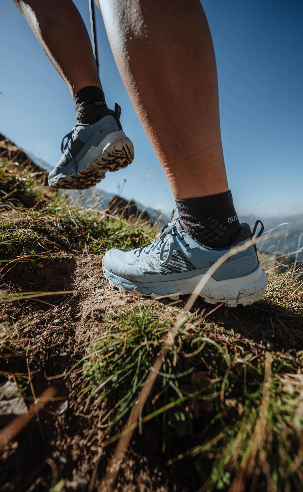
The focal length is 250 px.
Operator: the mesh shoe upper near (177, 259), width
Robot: 10.4 cm
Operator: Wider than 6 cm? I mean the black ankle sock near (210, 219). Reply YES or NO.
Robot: YES
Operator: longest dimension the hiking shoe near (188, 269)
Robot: 29.2 cm
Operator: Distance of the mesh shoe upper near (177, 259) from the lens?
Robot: 43.8 cm
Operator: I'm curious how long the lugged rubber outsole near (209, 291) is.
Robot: 26.1 cm
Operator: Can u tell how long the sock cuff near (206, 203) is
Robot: 8.9 cm
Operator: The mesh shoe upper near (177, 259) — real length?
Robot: 27.7 cm
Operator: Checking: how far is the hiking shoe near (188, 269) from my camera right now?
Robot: 43.0 cm
